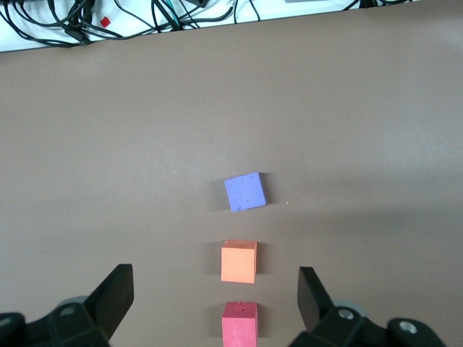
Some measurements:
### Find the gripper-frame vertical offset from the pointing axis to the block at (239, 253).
10.0 cm down

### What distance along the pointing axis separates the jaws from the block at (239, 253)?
31.6 cm

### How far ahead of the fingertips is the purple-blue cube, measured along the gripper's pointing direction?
33.0 cm

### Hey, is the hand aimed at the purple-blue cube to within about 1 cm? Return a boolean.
false

